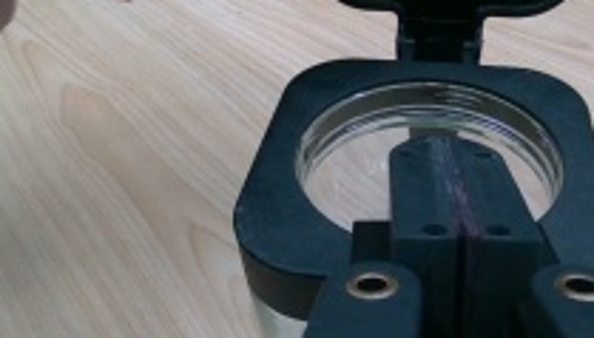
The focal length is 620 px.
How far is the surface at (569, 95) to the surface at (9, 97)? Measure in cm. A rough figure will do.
27 centimeters
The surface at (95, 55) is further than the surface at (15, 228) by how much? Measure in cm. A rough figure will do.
10 centimeters
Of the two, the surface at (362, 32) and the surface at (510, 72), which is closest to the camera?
the surface at (510, 72)
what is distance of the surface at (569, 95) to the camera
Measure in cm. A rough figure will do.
14 centimeters
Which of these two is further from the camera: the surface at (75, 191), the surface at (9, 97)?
the surface at (9, 97)
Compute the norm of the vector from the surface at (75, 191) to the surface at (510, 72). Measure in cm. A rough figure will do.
18 centimeters
